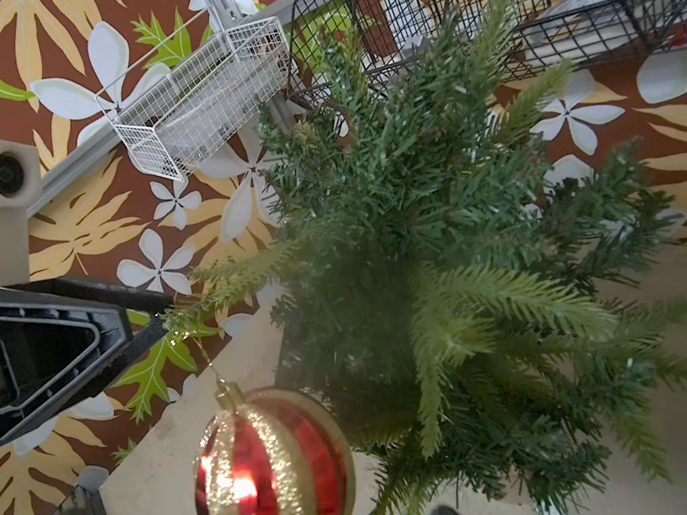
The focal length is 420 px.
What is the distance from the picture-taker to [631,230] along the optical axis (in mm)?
287

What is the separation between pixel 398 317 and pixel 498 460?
9.2 centimetres

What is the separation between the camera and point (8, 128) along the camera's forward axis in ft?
1.758

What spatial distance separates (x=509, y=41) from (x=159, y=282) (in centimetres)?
65.1

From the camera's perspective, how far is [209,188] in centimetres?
78.0

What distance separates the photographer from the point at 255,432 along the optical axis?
16.8 cm

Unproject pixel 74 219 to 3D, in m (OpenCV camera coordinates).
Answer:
(-0.438, -0.060, 0.611)

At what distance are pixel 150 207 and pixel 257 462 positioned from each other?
0.645 metres

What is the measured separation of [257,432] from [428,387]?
3.58 inches

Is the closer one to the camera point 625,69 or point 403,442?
point 403,442

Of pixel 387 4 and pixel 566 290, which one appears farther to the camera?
pixel 387 4

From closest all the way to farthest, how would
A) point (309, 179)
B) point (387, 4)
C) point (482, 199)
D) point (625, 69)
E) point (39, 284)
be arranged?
point (39, 284), point (482, 199), point (309, 179), point (625, 69), point (387, 4)

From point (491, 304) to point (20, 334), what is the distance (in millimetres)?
224

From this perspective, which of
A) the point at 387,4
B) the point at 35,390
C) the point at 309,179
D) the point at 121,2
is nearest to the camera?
the point at 35,390

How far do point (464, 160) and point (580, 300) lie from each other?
0.085 m

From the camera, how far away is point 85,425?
25.85 inches

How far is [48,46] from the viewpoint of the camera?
0.565 metres

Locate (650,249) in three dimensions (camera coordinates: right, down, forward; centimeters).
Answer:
(17.3, -0.2, 28.8)

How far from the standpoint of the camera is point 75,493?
2.105ft

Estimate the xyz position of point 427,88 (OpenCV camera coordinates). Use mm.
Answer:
(36, -72, 215)

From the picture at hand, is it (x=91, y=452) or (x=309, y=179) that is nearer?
(x=309, y=179)

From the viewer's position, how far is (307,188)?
285 mm

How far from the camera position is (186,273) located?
30.10 inches
